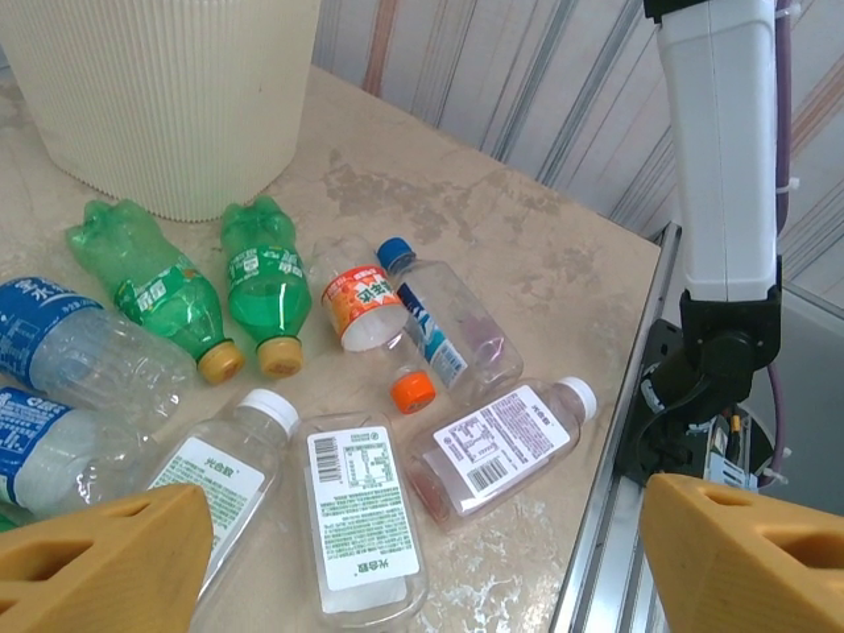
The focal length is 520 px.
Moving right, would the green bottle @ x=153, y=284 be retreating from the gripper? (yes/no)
No
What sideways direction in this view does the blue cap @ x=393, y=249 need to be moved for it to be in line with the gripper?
Right
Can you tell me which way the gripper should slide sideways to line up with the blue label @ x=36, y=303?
Left
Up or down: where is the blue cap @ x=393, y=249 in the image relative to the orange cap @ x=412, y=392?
Up
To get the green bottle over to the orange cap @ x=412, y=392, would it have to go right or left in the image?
Right
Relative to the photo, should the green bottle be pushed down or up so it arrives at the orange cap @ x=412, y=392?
Down
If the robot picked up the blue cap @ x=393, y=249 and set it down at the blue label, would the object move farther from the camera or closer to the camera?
Closer
